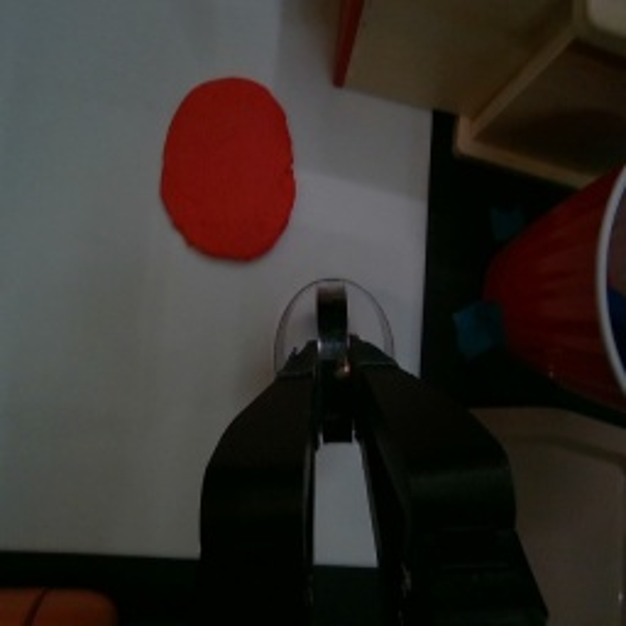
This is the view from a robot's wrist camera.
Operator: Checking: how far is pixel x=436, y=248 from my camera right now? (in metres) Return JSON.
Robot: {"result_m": 0.240}
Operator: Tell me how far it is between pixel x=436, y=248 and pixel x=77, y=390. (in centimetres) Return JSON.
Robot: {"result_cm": 21.9}
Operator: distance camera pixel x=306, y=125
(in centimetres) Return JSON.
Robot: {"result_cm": 23.2}
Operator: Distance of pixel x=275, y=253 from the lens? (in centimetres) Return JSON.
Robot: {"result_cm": 22.6}
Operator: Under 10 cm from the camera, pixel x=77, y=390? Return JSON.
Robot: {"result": false}
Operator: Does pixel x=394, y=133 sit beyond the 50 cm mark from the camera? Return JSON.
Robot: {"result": false}
